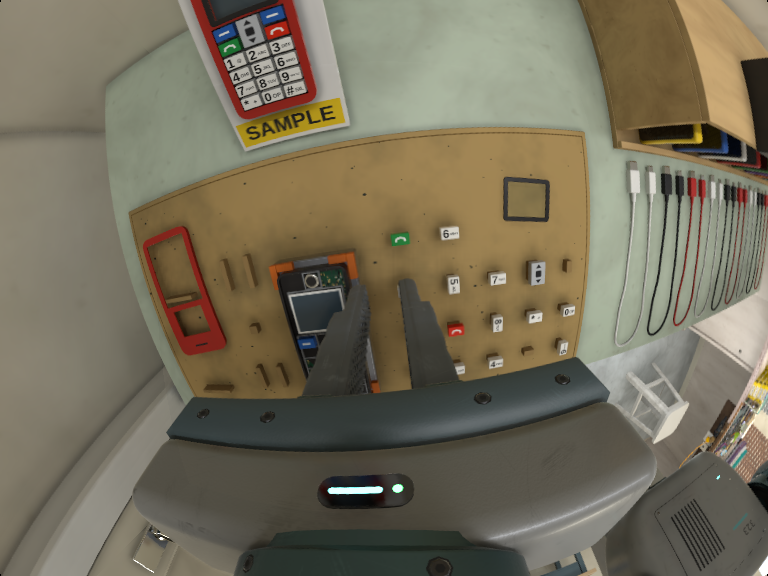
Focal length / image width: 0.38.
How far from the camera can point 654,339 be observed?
0.268 m

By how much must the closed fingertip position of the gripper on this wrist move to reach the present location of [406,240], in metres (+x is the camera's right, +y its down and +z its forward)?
(0.017, -0.042, 0.005)

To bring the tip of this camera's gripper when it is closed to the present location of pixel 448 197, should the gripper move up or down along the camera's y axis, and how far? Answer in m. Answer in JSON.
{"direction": "up", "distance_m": 0.078}

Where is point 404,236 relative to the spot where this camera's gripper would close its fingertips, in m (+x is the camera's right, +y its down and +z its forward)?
(0.015, -0.045, 0.004)

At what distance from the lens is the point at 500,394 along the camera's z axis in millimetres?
67

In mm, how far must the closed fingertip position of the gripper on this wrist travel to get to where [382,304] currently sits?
39

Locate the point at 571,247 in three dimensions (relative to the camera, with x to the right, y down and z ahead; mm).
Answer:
(174, -38, 227)

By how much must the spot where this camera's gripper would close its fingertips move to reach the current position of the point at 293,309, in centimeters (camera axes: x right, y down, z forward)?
(-7.1, 1.0, 1.0)

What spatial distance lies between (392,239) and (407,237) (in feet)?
0.037

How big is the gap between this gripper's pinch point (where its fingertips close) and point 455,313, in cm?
7.7

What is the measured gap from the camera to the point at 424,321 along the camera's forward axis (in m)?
0.137

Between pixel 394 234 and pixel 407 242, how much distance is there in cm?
1.1

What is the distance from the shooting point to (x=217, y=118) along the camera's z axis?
194mm

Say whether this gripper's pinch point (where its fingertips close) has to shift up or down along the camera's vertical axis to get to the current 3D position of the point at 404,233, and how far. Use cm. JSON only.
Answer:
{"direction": "up", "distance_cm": 4.7}

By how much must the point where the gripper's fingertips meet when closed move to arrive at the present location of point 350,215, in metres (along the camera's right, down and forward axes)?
(-0.027, -0.064, 0.013)

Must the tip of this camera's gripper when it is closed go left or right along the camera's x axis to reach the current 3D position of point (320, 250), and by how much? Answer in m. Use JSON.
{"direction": "left", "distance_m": 0.052}

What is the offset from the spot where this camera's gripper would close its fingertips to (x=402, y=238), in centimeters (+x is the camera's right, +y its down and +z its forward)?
(1.4, -4.4, 0.5)

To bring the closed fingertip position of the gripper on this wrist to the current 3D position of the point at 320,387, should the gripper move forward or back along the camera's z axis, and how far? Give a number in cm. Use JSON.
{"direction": "back", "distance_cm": 11.0}

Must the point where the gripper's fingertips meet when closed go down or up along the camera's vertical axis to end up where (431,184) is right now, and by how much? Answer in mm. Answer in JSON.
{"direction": "up", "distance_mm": 87}
